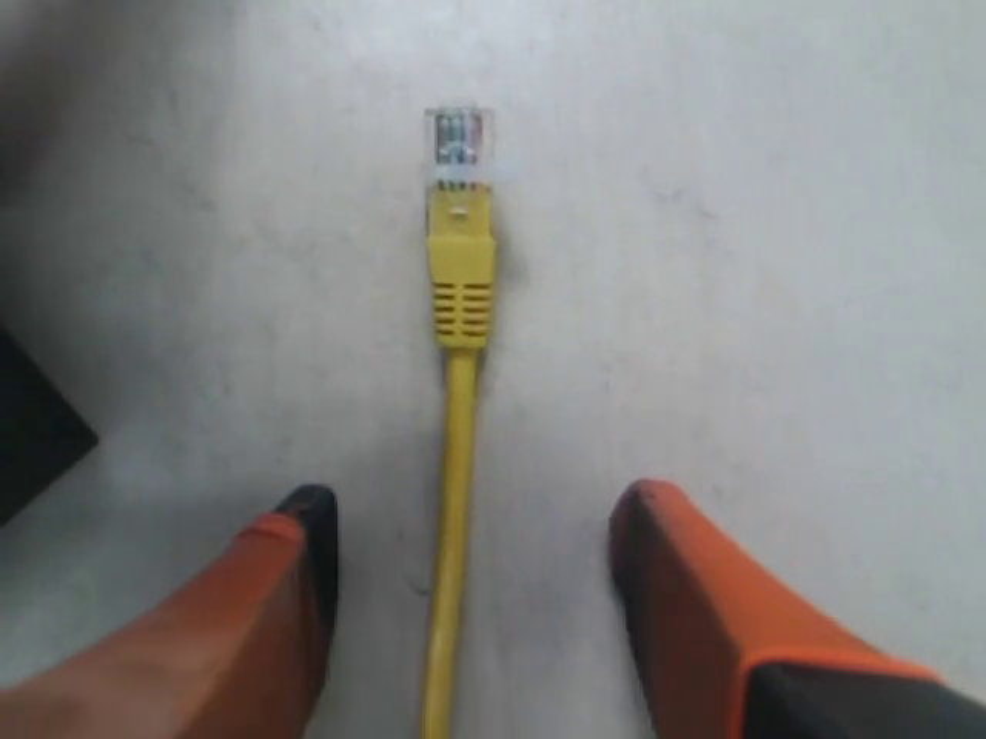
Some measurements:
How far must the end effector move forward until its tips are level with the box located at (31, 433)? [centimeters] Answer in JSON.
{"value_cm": 0.7}

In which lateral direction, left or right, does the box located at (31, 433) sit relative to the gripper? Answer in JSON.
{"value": "left"}

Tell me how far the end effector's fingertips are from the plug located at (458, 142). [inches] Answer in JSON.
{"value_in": 2.5}

